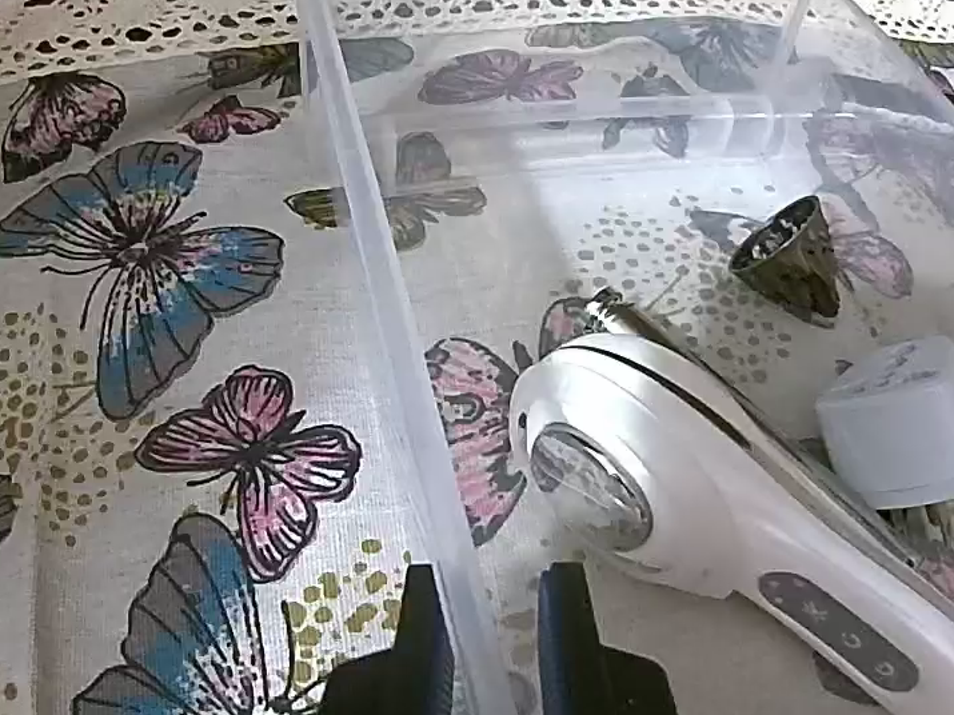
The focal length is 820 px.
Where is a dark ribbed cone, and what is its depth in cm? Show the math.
Pixel: (798, 254)
Edges: (761, 223), (840, 294)
Size in pixels = sqrt((840 - 761)**2 + (294 - 223)**2) = 106 px
Actual size ~ 3.1 cm
Distance = focal length * actual size / size in pixels = 820 * 3.1 / 106 = 24.0 cm
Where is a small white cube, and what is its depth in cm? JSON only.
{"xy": [895, 430], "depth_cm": 17.2}
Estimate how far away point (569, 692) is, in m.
0.09
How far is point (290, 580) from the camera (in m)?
0.17
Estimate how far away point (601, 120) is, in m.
0.27
